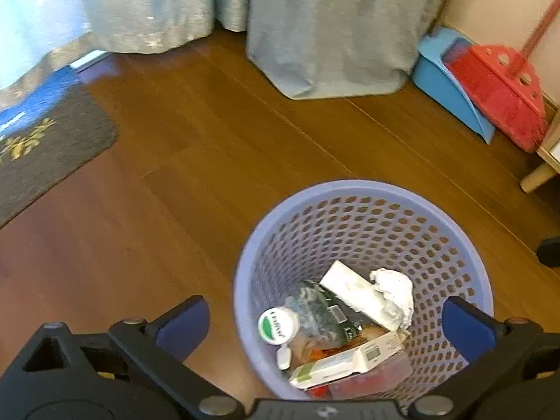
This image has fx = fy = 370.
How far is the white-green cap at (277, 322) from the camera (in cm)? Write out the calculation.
Actual span ≈ 3.1 cm
Endpoints: (274, 307), (283, 343)
Apparent span = √((283 − 274)² + (343 − 307)²) = 37 px
Depth = focal length × actual span / apparent span = 370 × 3.1 / 37 = 31.0 cm
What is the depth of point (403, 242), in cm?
40.3
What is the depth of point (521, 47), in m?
0.771
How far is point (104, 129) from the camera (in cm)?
59.0
